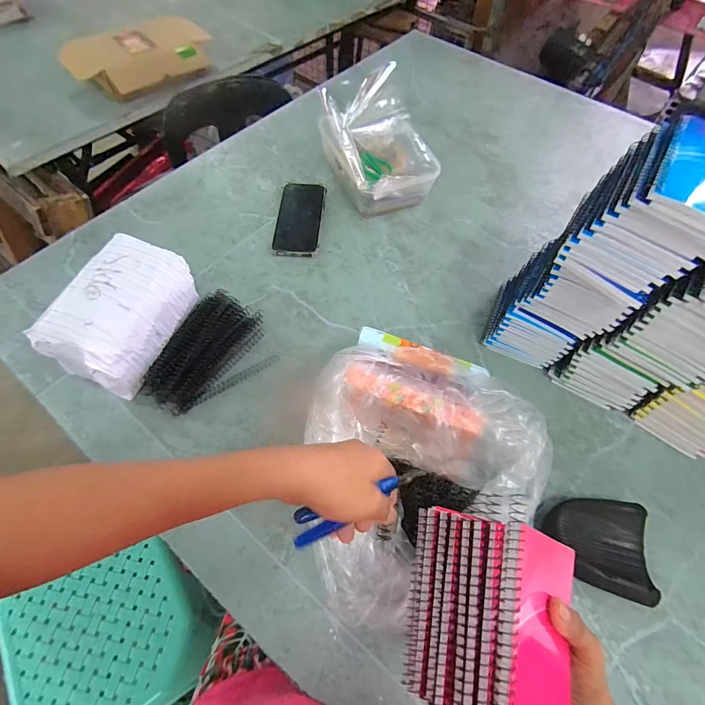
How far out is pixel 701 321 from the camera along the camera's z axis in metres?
0.349

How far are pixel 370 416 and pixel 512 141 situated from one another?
760mm

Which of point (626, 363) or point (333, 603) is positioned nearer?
point (333, 603)

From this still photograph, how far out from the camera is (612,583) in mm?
387

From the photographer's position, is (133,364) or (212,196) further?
(212,196)

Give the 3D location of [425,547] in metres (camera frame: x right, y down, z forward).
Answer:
(0.063, 0.168, 0.324)

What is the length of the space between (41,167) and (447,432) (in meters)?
1.306

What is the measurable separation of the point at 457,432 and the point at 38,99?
1.312 metres

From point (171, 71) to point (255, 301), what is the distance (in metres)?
1.017

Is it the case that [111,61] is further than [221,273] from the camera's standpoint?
Yes

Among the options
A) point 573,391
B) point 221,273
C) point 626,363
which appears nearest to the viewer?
point 626,363

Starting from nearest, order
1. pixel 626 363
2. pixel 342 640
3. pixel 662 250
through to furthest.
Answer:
pixel 662 250
pixel 342 640
pixel 626 363

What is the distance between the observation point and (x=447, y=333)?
56.4cm

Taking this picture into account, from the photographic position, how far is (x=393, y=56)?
38.55 inches

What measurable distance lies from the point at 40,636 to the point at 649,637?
2.796 feet

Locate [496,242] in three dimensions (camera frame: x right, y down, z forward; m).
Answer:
(0.254, -0.196, 0.667)

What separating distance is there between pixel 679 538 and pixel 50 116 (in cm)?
154.9

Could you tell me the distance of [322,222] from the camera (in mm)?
670

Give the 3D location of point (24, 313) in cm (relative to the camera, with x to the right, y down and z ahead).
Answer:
(-50.6, -6.0, 58.0)

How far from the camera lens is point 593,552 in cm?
41.0

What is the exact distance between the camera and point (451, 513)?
319mm

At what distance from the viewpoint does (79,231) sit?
664mm

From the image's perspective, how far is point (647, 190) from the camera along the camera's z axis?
30.8 cm
